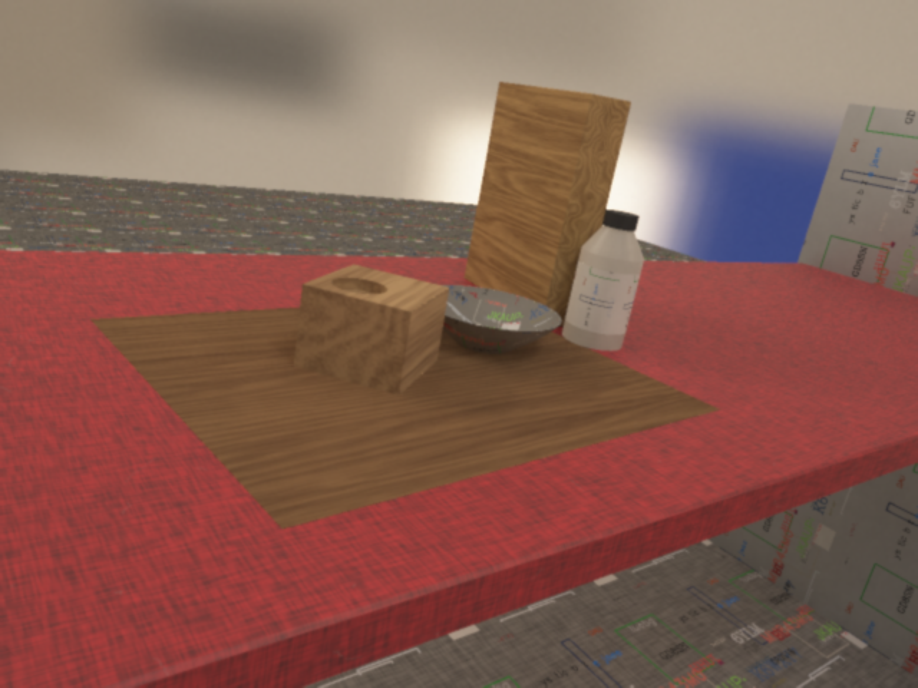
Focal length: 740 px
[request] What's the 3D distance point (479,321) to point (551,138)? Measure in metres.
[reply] 0.186
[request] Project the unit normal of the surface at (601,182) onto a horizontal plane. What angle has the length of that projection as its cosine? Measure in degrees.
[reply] 0
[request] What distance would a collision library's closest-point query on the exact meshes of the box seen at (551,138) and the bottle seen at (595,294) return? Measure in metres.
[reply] 0.007
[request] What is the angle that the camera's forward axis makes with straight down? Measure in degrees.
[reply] 72
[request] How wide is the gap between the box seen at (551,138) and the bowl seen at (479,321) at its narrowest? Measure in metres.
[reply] 0.042
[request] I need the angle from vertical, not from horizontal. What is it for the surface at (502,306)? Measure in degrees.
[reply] 46
